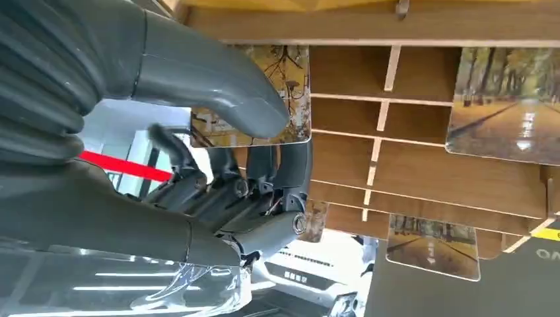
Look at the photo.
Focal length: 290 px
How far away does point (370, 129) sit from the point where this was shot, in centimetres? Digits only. 16.6
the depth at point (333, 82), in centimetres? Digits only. 14.9
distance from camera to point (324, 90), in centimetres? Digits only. 14.8
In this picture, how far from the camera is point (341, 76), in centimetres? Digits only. 15.0
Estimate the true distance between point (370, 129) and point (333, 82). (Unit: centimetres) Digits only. 3.7
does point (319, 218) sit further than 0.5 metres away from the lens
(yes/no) No.
